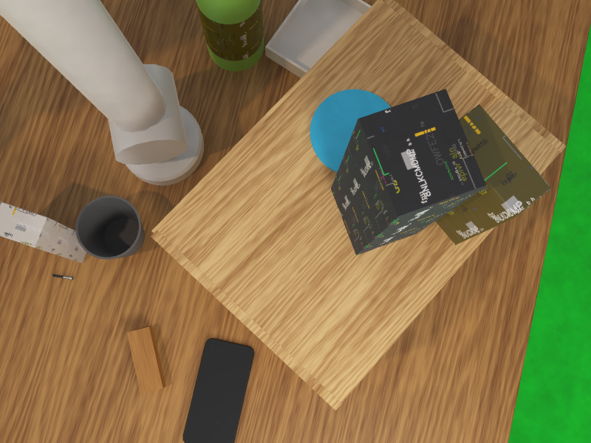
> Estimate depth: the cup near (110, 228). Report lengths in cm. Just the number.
93.0
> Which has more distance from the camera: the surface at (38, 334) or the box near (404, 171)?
surface at (38, 334)
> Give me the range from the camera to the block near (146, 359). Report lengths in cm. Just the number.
87.9
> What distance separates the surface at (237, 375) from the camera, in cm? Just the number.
89.6
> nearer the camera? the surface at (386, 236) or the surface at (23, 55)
surface at (386, 236)
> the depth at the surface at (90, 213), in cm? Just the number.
86.6
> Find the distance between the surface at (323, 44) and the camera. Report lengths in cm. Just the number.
99.0
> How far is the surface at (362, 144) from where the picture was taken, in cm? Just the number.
44.1
